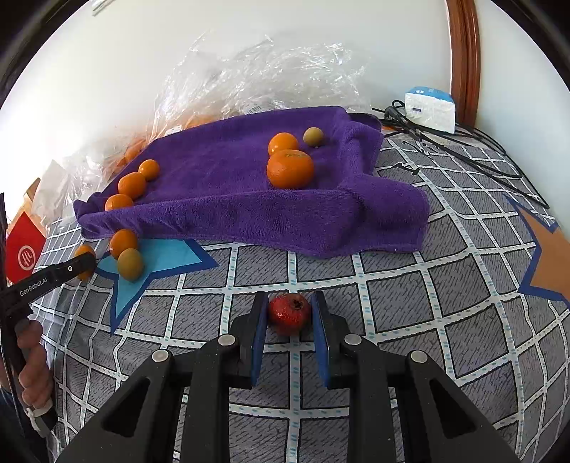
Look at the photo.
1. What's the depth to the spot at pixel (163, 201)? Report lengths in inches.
8.7 in
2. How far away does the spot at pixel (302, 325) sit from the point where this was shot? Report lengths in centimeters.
10.4 cm
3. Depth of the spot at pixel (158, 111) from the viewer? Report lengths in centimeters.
34.6 cm
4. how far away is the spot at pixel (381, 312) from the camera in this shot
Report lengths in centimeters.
11.2 cm
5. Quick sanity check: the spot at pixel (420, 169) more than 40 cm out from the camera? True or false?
False
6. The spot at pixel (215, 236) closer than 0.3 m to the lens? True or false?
True
